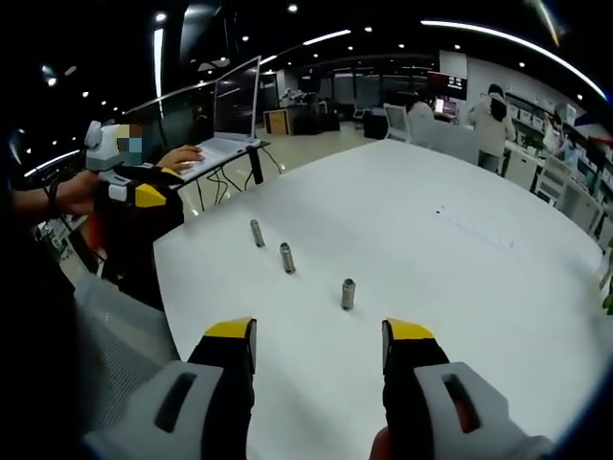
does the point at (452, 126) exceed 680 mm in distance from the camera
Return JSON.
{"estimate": true}
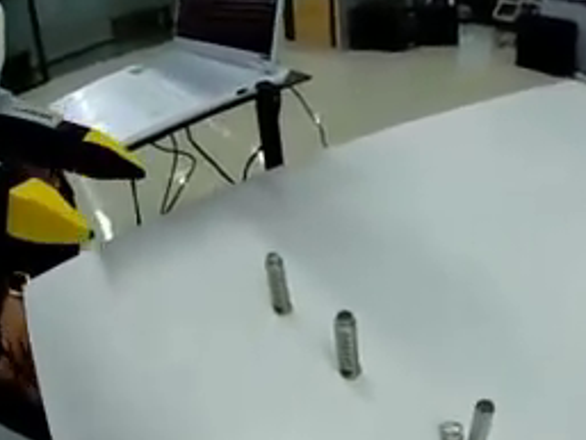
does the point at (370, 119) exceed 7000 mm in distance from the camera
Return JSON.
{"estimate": false}
